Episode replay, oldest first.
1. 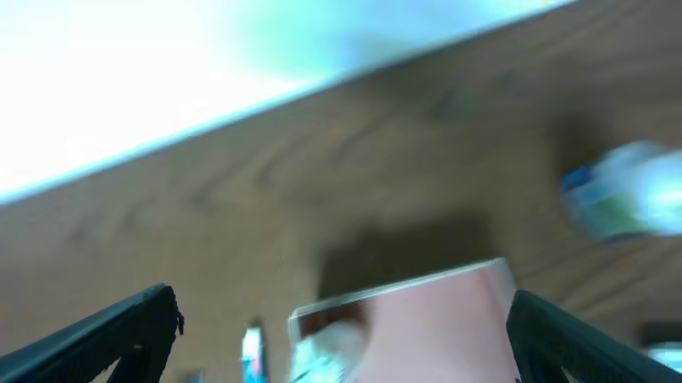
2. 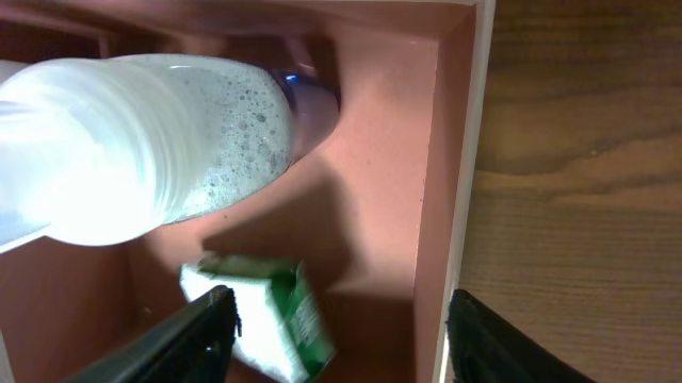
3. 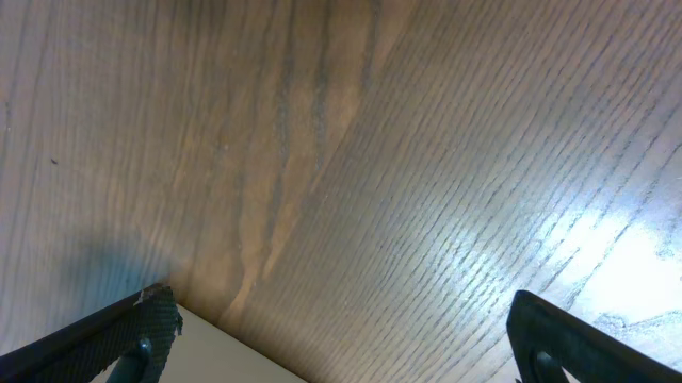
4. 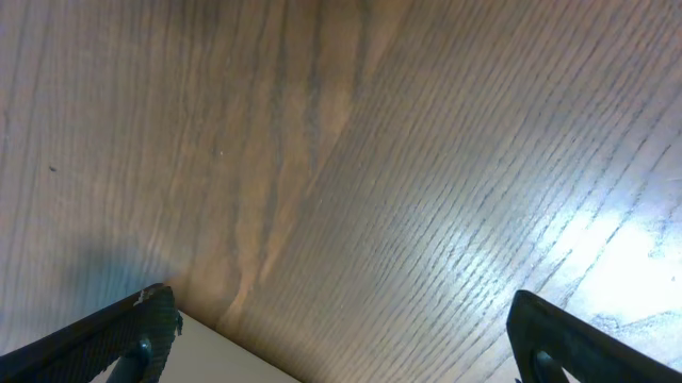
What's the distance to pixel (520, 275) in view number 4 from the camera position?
~198mm

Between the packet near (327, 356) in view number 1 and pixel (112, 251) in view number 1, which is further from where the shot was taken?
pixel (112, 251) in view number 1

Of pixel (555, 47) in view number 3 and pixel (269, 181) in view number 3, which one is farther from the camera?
pixel (269, 181) in view number 3

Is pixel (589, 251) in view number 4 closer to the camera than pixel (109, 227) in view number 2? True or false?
false

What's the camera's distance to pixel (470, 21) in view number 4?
~161mm

